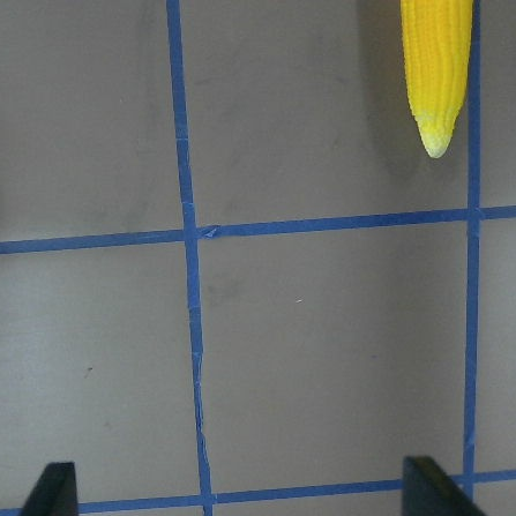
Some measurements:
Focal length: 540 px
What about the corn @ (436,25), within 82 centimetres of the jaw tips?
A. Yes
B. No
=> A
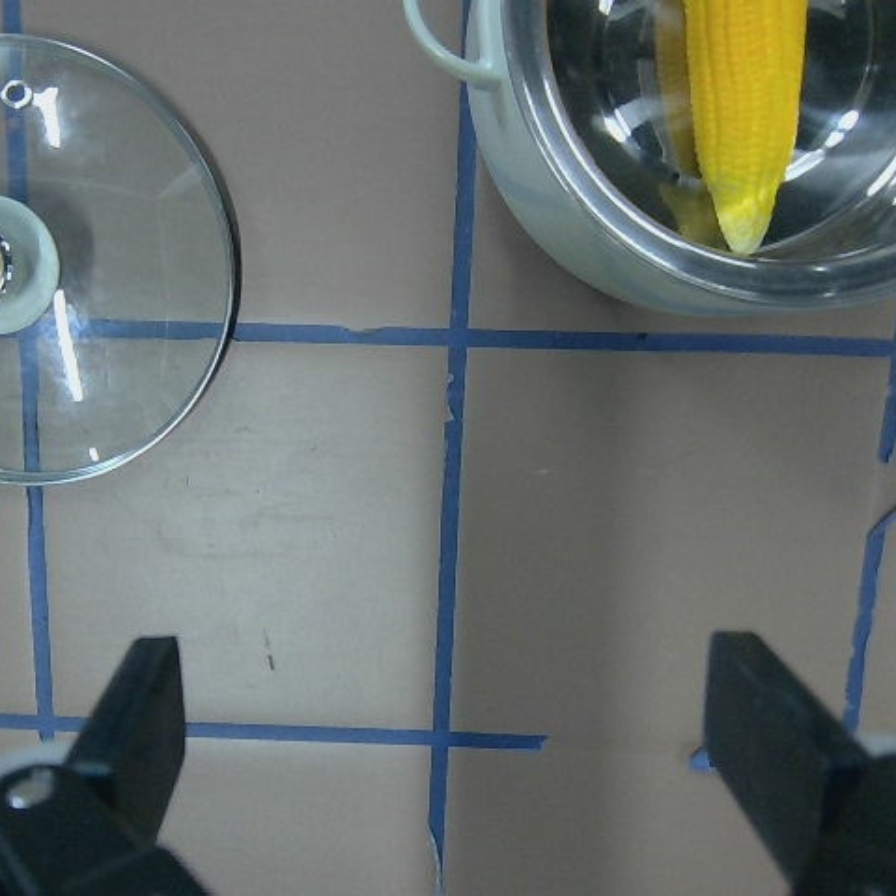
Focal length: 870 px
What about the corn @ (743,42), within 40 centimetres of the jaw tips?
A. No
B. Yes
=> B
